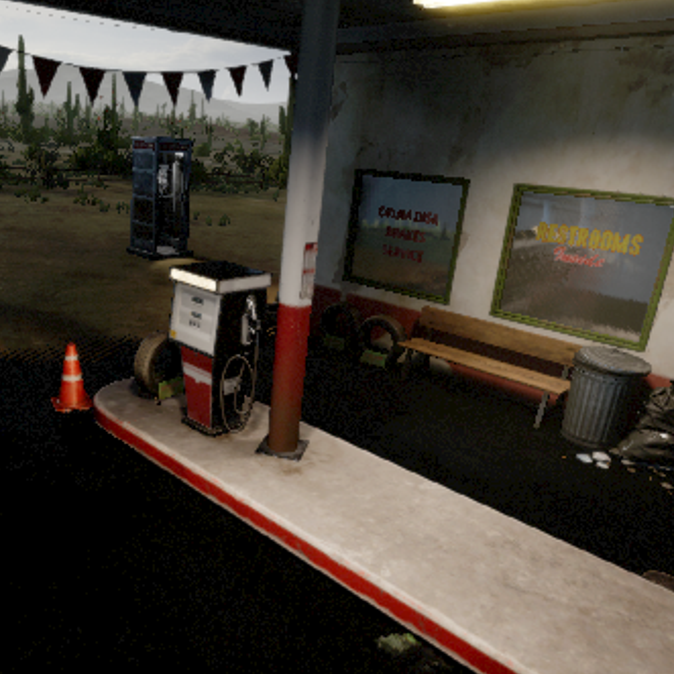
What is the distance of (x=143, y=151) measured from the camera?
1454 cm

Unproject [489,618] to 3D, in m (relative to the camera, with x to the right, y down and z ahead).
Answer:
(0.90, 1.73, 4.10)

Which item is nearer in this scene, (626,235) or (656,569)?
(656,569)

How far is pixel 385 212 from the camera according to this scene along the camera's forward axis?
30.5ft

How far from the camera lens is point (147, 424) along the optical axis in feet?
19.9

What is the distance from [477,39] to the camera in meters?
7.84

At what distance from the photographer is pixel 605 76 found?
7.35m

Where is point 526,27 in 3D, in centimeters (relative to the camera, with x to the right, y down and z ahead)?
(194, -327, 755)

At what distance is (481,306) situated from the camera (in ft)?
28.1

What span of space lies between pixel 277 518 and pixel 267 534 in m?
0.19

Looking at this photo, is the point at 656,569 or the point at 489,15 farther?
the point at 489,15

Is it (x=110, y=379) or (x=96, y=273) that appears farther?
(x=96, y=273)

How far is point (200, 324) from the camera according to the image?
18.7 feet

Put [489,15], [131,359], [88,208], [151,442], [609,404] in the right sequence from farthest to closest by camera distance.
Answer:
[88,208]
[131,359]
[489,15]
[609,404]
[151,442]

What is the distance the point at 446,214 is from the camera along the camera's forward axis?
872cm

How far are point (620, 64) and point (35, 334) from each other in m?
7.79

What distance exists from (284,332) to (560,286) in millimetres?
3881

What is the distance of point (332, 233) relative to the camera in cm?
983

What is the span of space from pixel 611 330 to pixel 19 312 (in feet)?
27.1

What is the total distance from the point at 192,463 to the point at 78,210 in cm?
1906

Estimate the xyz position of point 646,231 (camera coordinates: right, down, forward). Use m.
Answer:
(3.10, -1.06, 7.37)

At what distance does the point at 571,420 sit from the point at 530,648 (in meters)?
3.85

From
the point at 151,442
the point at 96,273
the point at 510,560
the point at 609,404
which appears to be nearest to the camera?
the point at 510,560
